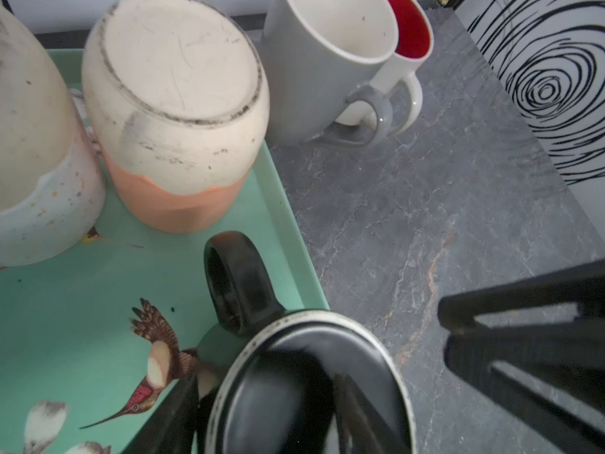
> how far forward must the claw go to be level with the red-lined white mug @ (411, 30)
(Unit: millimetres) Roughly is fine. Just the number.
222
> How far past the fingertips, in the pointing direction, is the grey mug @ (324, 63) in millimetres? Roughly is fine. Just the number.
112
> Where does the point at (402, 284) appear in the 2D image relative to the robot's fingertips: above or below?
above
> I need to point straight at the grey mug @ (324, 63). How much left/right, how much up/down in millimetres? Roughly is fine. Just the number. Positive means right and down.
[+33, -101]
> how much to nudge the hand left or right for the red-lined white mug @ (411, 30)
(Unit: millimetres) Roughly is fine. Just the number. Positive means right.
+129
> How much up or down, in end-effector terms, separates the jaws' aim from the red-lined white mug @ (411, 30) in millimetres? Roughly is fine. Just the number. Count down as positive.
-132
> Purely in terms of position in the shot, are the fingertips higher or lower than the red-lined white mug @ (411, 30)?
lower
